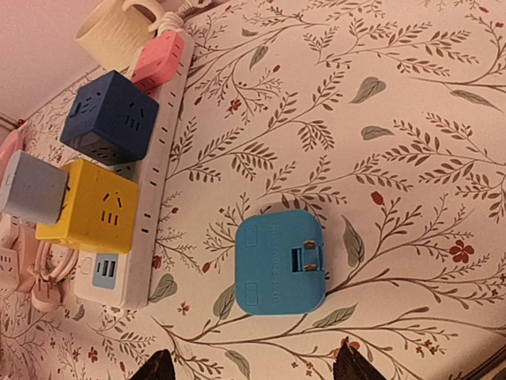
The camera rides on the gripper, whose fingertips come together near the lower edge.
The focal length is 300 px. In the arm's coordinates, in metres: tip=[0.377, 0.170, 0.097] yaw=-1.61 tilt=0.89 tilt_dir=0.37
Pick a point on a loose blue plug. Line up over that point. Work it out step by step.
Loose blue plug: pixel (280, 263)
Where the gripper would land: (320, 340)
Error right in the picture ~ -0.018 m
Error up in the picture ~ 0.048 m
Picture right, in the arm's axes = (cos(yaw), sin(yaw)) = (cos(-1.61), sin(-1.61)) = (-0.039, -0.999)
Picture up, in the arm's axes = (-sin(yaw), cos(yaw)) = (0.999, -0.039)
Move = error right * picture right + error up * picture up = -0.018 * (-0.039, -0.999) + 0.048 * (0.999, -0.039) = (0.049, 0.016) m
New position = tip + move = (0.377, 0.170) + (0.049, 0.016) = (0.426, 0.186) m
Length of the move = sqrt(0.049**2 + 0.016**2) = 0.052 m
Lined up before the move (within 0.02 m)? 0.052 >= 0.02, so no
